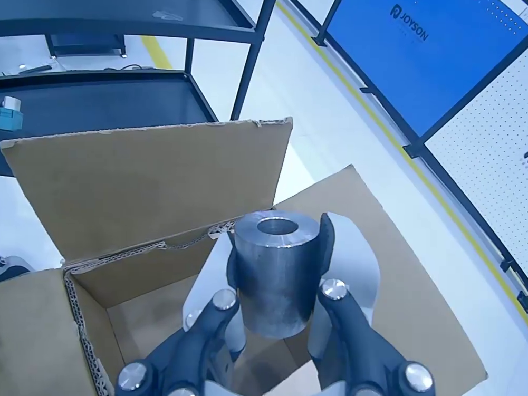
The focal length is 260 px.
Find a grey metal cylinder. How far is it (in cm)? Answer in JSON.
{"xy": [276, 245], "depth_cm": 9.5}
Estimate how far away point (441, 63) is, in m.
1.806
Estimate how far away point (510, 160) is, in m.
1.701
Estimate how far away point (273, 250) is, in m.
0.095
